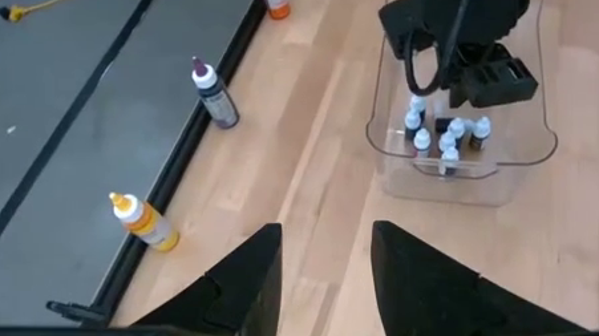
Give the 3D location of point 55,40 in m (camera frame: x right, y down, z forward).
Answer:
(-1.344, -0.701, 2.323)

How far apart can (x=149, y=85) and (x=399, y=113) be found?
1.678m

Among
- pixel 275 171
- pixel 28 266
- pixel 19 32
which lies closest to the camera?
pixel 275 171

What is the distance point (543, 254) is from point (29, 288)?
1659 millimetres

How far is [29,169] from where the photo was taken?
1.846 meters

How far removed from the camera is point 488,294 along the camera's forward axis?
7.0 centimetres

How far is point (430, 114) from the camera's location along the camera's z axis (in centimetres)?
54.0

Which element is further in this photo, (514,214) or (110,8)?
(110,8)

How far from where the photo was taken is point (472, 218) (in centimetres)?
46.6

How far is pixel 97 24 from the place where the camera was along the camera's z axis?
7.658 feet

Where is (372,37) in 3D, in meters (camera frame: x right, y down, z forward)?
(0.107, -0.190, 0.630)

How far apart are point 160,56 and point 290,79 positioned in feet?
5.436

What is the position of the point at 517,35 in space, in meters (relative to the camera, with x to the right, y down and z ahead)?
(0.293, -0.179, 0.580)

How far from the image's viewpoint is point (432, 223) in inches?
18.56

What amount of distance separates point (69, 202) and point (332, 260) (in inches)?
61.62

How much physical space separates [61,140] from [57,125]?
107 millimetres

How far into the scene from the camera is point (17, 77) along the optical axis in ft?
7.253

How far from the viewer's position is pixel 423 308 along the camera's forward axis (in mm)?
77

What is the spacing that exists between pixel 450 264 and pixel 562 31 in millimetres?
617

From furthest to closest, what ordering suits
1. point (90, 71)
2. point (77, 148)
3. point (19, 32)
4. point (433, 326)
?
point (19, 32) > point (90, 71) > point (77, 148) > point (433, 326)

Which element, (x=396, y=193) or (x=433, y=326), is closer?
(x=433, y=326)

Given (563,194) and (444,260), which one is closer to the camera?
(444,260)

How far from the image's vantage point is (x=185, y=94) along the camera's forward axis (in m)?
1.898
